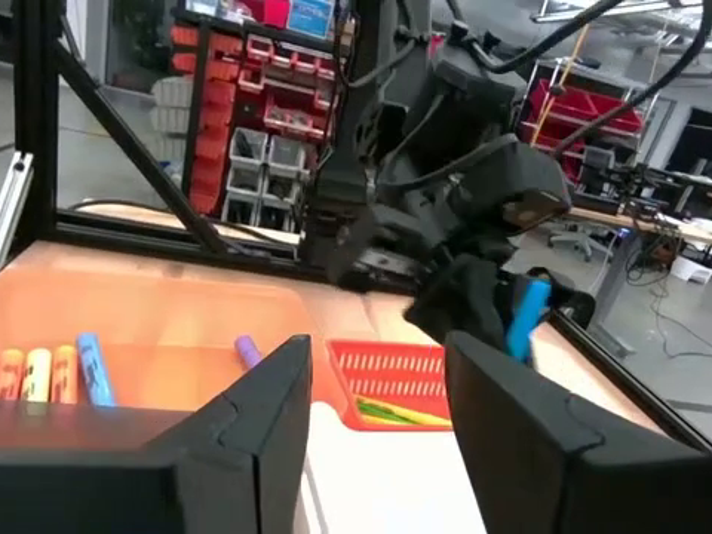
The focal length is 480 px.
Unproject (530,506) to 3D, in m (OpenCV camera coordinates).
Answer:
(0.025, 0.035, 0.071)

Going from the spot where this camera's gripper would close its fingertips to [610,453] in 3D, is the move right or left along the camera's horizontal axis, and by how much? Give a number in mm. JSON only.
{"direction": "right", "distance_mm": 26}

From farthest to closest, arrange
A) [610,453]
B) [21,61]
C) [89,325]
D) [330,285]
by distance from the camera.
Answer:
[330,285]
[21,61]
[89,325]
[610,453]

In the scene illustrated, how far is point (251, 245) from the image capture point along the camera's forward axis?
2.140 feet

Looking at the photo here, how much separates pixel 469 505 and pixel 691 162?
18.063ft

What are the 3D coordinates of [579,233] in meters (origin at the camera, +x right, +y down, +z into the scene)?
(1.878, -0.282, 4.165)

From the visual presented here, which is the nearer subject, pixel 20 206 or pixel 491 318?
pixel 491 318

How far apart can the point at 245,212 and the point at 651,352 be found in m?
2.395

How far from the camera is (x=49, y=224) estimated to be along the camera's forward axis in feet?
1.830

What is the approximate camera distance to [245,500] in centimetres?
5.3

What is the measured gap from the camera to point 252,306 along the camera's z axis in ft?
1.544

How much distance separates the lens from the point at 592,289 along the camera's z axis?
3.359 meters

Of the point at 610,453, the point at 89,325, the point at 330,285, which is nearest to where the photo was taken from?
the point at 610,453

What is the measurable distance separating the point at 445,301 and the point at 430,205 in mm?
65

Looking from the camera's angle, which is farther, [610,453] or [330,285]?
[330,285]

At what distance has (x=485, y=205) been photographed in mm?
293

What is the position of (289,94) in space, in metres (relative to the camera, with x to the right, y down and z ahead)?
(-0.314, -0.816, 2.254)

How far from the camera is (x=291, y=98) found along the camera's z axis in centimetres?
225.8

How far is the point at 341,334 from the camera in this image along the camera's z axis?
1.791 feet

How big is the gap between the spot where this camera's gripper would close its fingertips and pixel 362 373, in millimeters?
330

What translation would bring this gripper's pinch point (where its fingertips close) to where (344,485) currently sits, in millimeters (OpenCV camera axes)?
(-10, 100, 152)

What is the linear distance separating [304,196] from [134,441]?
1.376 ft

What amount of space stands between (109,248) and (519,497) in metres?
0.606

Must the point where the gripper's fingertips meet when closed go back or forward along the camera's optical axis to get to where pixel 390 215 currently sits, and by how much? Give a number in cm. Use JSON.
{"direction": "forward", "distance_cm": 15.6}

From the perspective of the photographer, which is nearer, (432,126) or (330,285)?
(432,126)

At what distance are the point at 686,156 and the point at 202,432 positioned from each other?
5709 mm

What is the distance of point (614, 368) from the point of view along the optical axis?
608 mm
